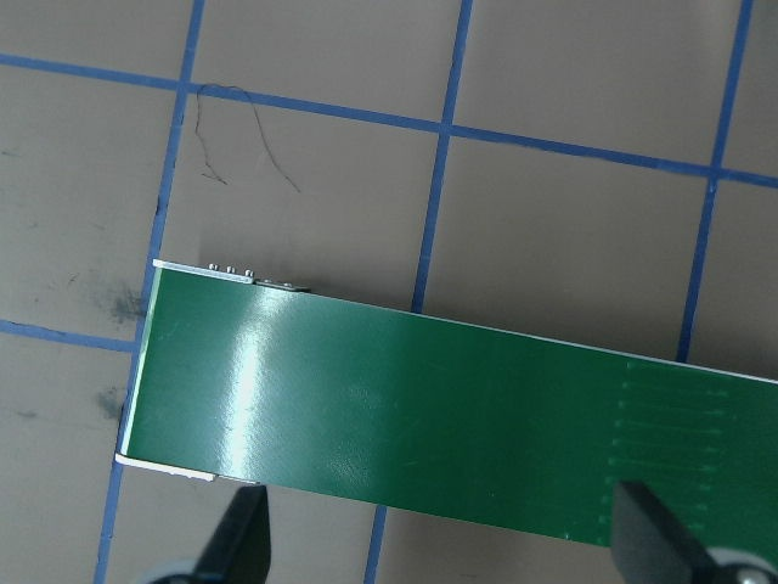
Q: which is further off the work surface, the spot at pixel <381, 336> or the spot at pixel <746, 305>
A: The spot at pixel <381, 336>.
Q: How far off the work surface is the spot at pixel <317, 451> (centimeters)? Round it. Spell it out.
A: Seven centimetres.
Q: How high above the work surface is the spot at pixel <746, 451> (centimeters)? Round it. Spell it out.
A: Eight centimetres.
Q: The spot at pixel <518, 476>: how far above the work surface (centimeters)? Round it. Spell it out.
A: Seven centimetres.
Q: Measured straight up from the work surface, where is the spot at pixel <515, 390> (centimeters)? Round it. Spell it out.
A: Seven centimetres.
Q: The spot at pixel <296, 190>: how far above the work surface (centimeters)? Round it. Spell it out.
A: Zero centimetres.
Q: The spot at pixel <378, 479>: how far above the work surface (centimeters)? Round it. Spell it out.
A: Seven centimetres.
